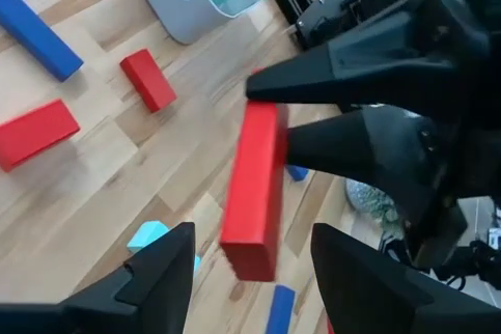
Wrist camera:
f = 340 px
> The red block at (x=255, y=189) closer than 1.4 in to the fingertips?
yes
